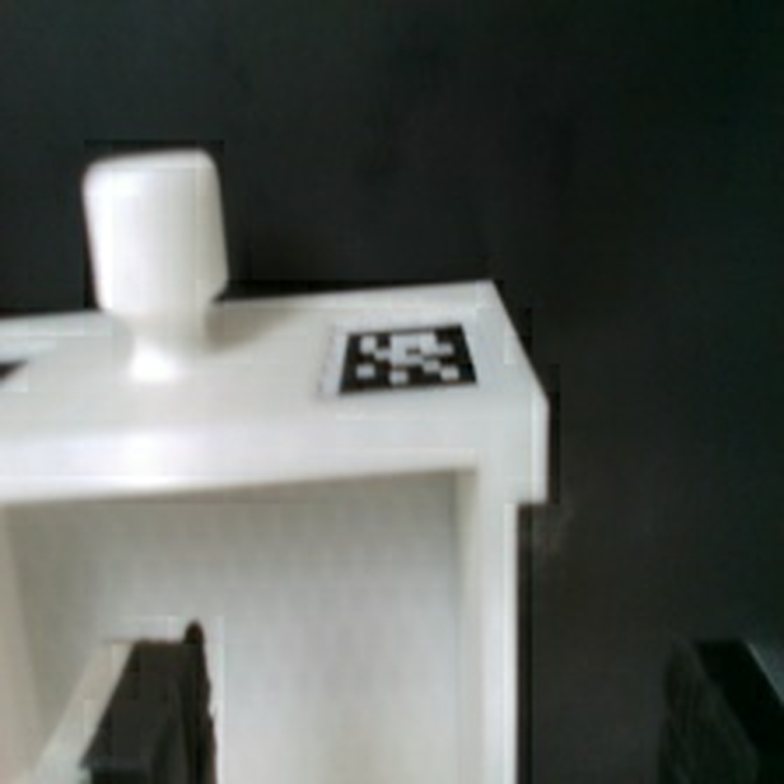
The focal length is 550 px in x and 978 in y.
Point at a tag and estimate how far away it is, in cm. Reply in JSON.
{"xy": [411, 355], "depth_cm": 8.5}
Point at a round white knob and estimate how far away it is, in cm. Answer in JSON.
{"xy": [152, 253], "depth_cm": 8.0}
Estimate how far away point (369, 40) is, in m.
0.10
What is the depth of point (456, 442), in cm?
7.1
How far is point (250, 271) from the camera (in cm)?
11.2
